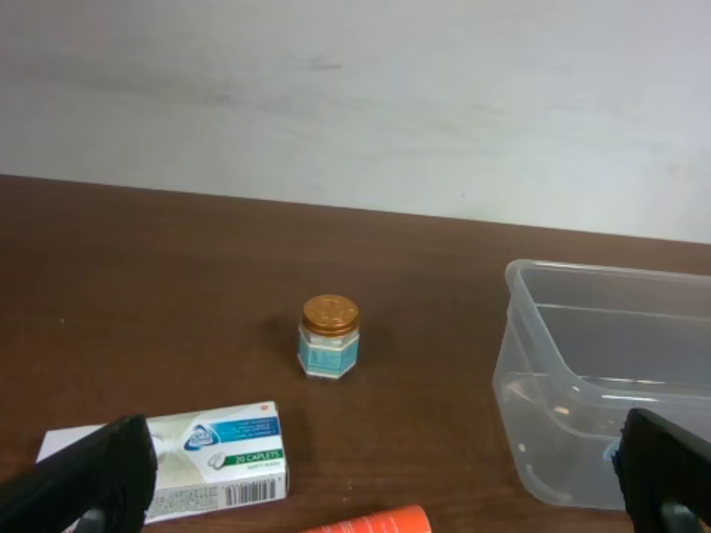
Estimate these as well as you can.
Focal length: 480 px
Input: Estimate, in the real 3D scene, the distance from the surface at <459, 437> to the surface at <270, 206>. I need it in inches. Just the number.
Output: 15.7
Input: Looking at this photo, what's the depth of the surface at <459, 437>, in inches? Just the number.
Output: 12.5
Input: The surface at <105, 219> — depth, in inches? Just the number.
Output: 21.6
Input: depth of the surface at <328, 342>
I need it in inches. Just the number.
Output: 13.3
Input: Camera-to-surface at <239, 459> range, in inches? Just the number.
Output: 10.3
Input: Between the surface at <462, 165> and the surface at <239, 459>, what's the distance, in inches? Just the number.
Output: 18.2
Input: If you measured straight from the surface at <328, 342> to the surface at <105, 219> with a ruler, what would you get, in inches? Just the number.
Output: 13.7
